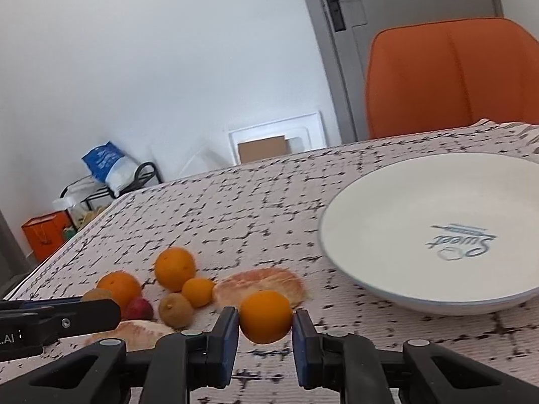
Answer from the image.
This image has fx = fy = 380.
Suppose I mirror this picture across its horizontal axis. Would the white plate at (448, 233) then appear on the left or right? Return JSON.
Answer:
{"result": "right"}
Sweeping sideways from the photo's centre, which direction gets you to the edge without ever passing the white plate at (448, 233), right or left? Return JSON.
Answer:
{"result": "left"}
